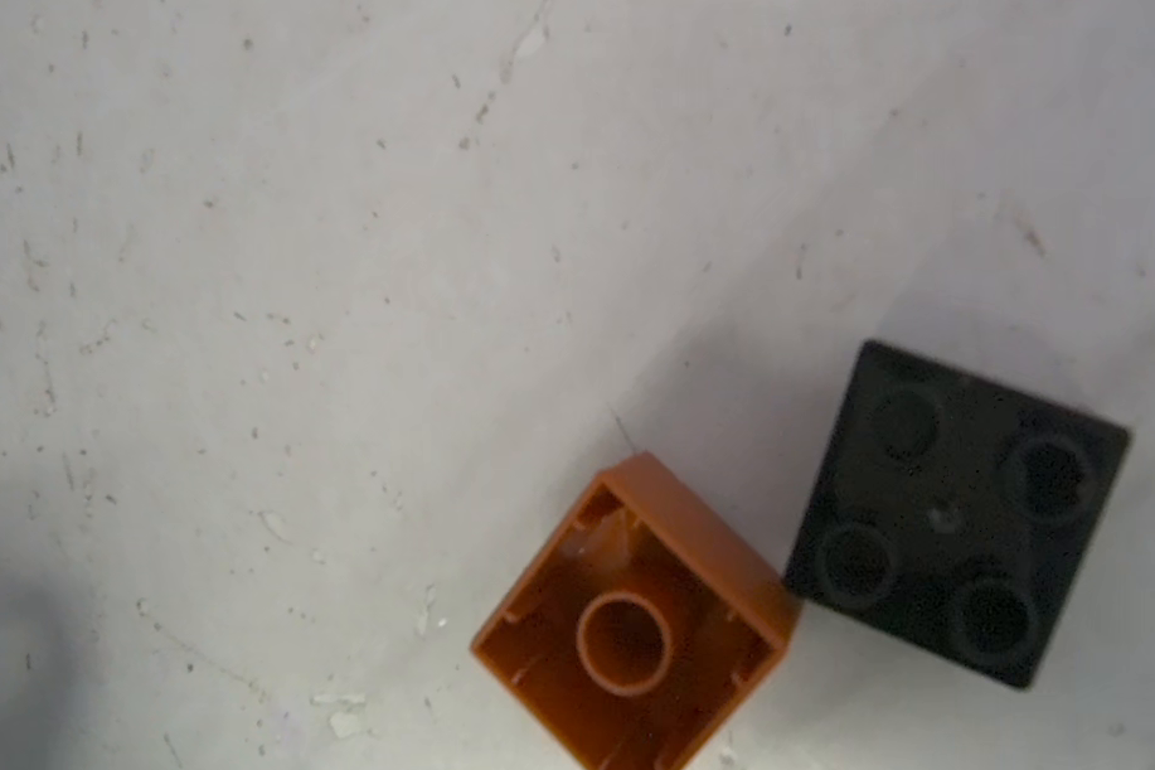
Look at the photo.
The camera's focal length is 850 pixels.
Q1. Consider two statements: the black square studded plastic brick located at x=962, y=484 is to the right of the orange-brown square studded plastic brick located at x=642, y=626, and the black square studded plastic brick located at x=962, y=484 is to the left of the orange-brown square studded plastic brick located at x=642, y=626. Which statement fails, the second claim or the first claim?
A1. the second claim

Q2. Sweeping a vertical line from the image's left edge toward its right, would it reach the orange-brown square studded plastic brick located at x=642, y=626 before the black square studded plastic brick located at x=962, y=484?
A2. yes

Q3. If this photo were flipped upside down, would the black square studded plastic brick located at x=962, y=484 appear below the orange-brown square studded plastic brick located at x=642, y=626?
A3. yes

